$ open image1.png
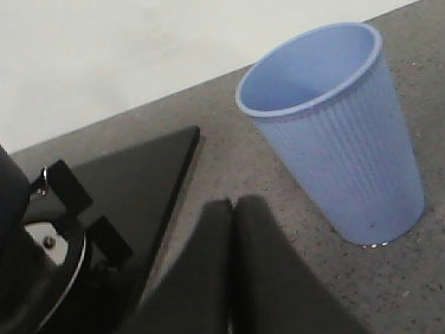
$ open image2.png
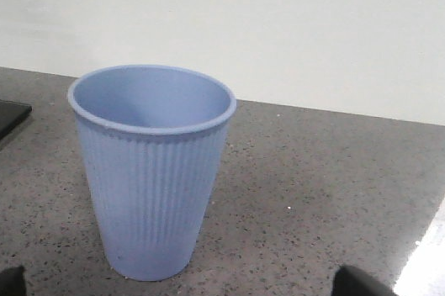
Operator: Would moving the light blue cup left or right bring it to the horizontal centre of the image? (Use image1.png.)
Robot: left
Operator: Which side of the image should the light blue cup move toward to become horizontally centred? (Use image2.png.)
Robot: right
